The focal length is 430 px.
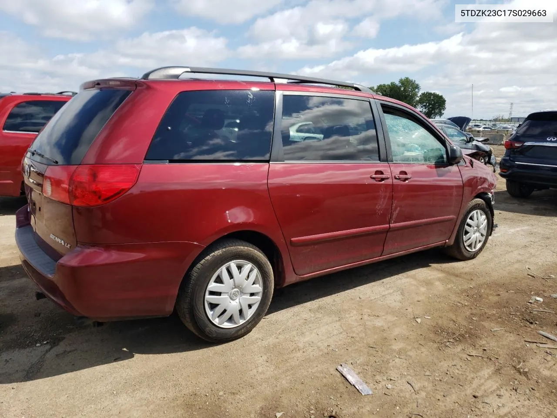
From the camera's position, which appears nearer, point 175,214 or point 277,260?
point 175,214

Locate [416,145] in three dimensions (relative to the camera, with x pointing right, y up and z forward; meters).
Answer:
(1.36, 0.62, 4.18)

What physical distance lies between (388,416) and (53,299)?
6.86ft

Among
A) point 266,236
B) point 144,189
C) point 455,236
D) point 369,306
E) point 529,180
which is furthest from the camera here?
point 529,180

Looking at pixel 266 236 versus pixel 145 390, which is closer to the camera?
pixel 145 390

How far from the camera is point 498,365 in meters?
2.83

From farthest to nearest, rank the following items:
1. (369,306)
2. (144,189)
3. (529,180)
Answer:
(529,180) → (369,306) → (144,189)

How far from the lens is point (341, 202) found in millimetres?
3412

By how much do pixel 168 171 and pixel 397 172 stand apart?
85.1 inches

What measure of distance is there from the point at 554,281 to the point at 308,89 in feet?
10.5

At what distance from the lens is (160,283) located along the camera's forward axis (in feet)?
8.64

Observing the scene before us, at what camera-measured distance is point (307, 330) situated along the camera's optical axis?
3227mm

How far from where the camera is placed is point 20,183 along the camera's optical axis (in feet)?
21.3

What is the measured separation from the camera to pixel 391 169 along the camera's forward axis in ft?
12.5

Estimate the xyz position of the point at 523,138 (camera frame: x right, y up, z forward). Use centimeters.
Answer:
(476, 137, 825)

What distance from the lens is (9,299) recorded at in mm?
3594

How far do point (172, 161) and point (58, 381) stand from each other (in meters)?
1.49

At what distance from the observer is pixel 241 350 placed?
116 inches

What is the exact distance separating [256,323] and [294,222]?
79cm

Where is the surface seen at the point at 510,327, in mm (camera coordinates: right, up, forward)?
(1831, -932, 3352)

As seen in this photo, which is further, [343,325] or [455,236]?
[455,236]

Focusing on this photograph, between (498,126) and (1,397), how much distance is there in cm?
8439

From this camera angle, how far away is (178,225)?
2.59 meters
